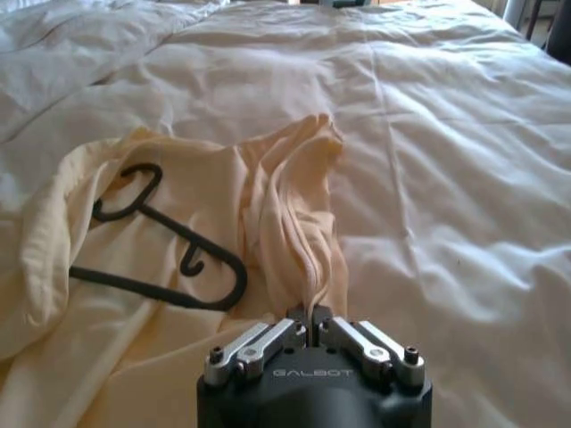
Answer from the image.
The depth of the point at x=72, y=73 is 61.8 cm.
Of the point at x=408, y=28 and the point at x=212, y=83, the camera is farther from the point at x=408, y=28.
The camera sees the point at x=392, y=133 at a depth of 43.4 cm.
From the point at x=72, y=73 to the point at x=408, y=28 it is 87.0 cm.
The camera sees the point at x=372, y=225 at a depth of 31.9 cm.
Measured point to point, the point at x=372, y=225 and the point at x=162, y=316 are 22.0 cm apart.
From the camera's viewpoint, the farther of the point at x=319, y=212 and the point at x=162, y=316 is the point at x=319, y=212.
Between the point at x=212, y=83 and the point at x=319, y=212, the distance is 40.5 cm.
